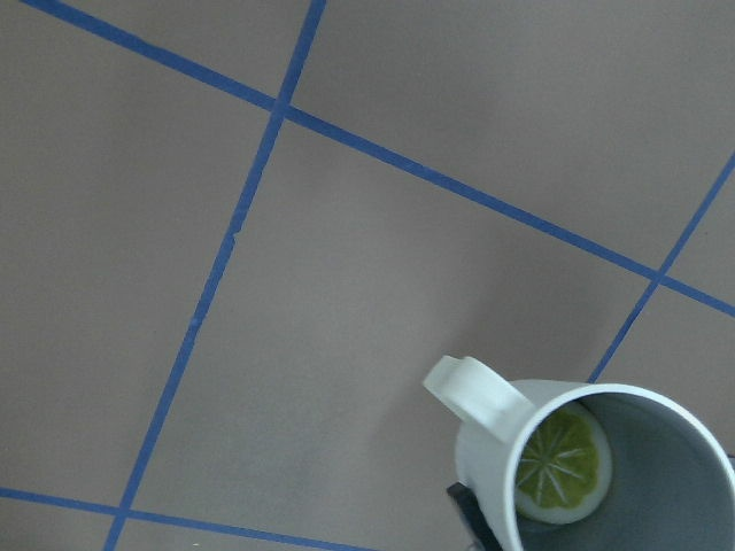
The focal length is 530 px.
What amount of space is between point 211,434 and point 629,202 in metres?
0.436

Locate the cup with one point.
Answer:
[488, 454]

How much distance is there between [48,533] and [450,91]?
1.740 feet

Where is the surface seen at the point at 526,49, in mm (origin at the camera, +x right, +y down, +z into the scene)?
(122, -177, 413)

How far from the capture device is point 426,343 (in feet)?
1.637

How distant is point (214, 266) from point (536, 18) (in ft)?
1.033

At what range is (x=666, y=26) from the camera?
1.403ft

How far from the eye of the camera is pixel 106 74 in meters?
0.361

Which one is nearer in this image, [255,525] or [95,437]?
[95,437]

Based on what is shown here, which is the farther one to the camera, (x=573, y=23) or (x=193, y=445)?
(x=193, y=445)

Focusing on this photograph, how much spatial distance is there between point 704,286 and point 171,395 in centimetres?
52.7

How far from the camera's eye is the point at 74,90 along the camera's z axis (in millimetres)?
360

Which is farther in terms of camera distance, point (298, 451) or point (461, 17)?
point (298, 451)

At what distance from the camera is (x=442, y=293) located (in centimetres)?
48.2

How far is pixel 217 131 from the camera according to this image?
389mm

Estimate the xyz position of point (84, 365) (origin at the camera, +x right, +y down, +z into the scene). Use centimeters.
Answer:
(-23.2, 7.1, 43.7)

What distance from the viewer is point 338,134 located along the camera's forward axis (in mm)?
408

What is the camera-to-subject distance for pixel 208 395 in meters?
0.472
